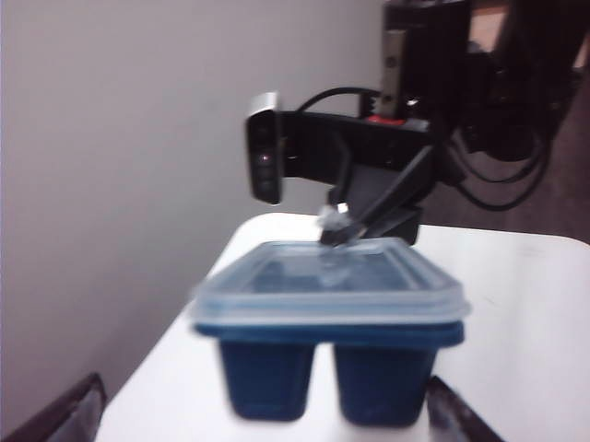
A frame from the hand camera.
Prompt: For this image, determine the depth of the spot at pixel (498, 53). A rough figure will do.
Response: 11 inches

Prompt: Estimate the camera's range to the spot at pixel (77, 144). A rough figure will do.
Response: 27 inches

Prompt: Could you check which is nearer to the camera, the spot at pixel (153, 169) or the spot at pixel (302, 189)?
Response: The spot at pixel (153, 169)

Prompt: which is deeper the spot at pixel (496, 81) or the spot at pixel (221, 145)
Response: The spot at pixel (221, 145)

Prompt: Depth reading at the spot at pixel (276, 118)? A rough figure will do.
Response: 11 inches

Prompt: what's the real distance the spot at pixel (496, 81) to the spot at pixel (153, 169)
A rough figure will do.
Response: 27 inches

